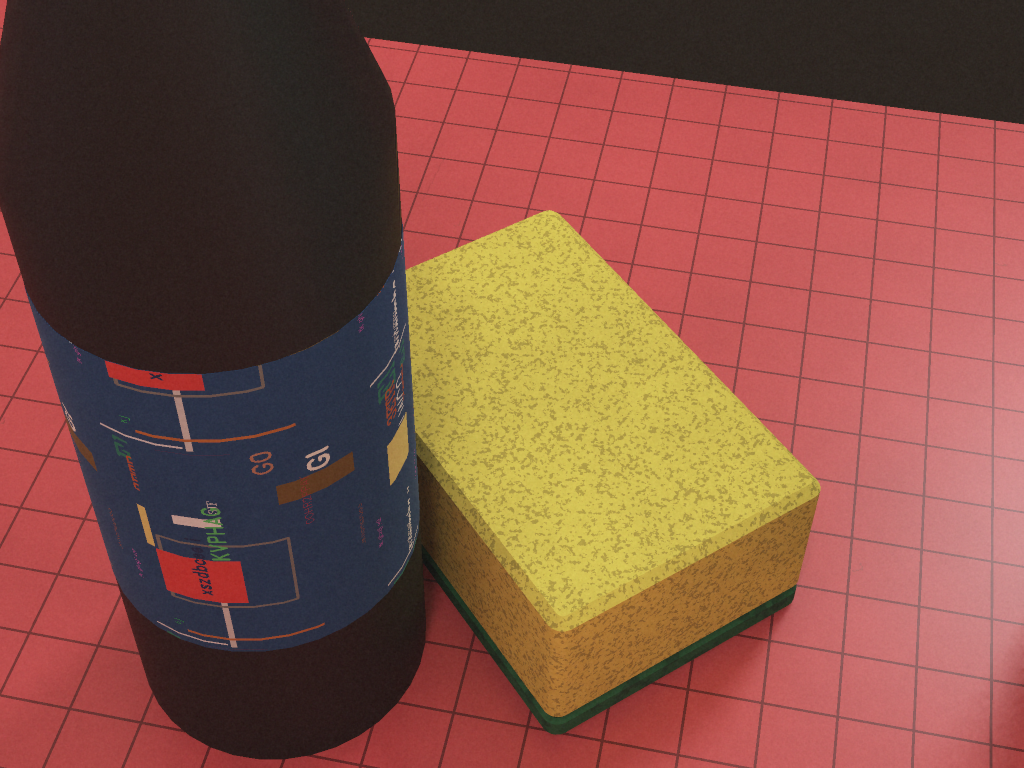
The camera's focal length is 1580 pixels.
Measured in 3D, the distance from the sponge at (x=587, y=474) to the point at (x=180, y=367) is 11 centimeters.
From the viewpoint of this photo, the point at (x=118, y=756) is 32 centimeters away.
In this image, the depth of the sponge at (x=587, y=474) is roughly 31 centimeters.
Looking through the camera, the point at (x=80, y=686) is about 33 centimeters away.
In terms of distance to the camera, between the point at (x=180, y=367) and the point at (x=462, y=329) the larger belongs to the point at (x=462, y=329).
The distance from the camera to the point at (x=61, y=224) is 22 centimeters.
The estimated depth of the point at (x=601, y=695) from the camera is 32 centimeters.
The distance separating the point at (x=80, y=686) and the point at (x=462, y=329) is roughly 11 centimeters.
